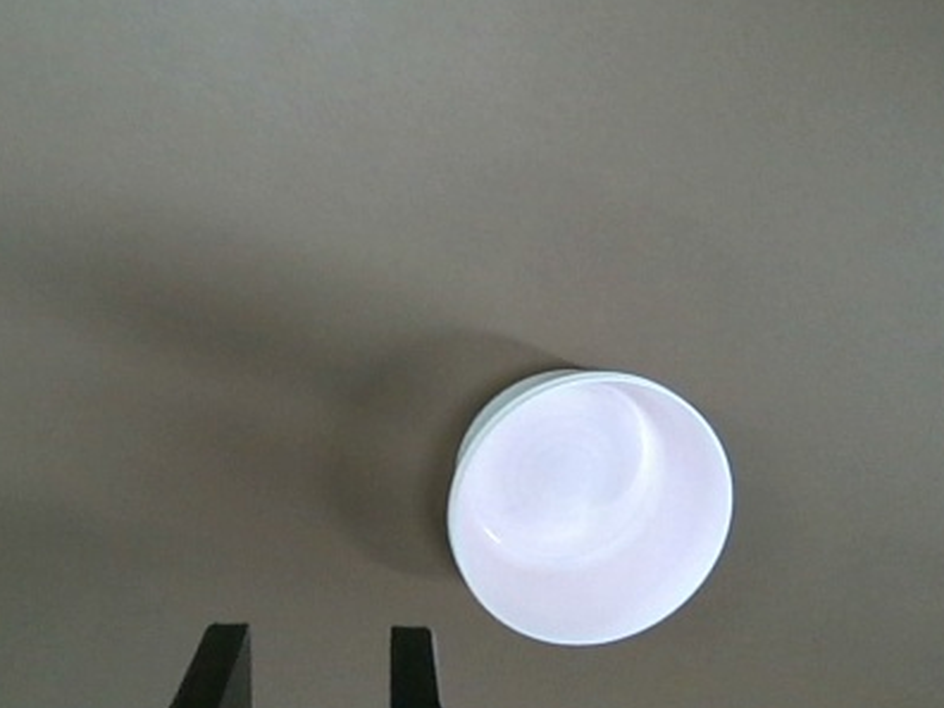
Prompt: Can you tell how far the white bowl is from the camera?
Response: It's 41.9 cm away.

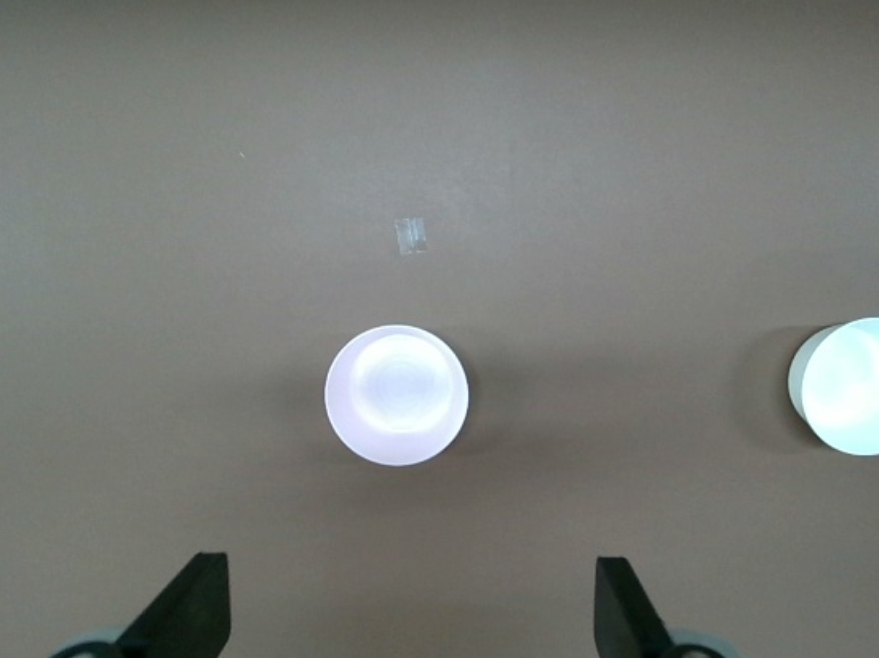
Prompt: Can you tell how far the white bowl at (397, 395) is from the camera?
Response: It's 55.8 cm away.

